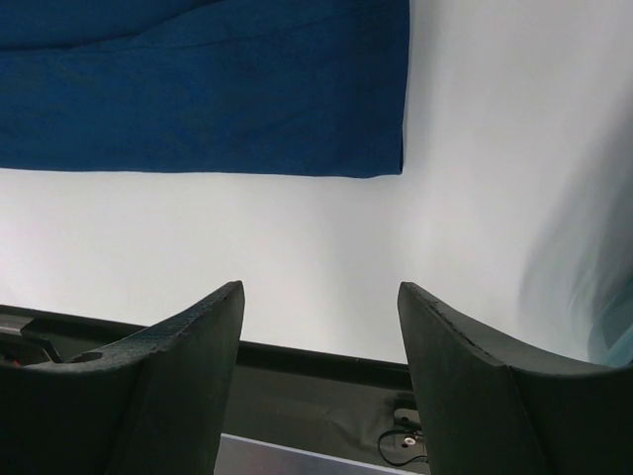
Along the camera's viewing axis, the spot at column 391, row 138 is 23.8 centimetres out.
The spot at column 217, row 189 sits 29.6 centimetres from the camera.
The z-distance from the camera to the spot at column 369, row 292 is 31.0 centimetres.
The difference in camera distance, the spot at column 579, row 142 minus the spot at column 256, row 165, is -5.7 centimetres.
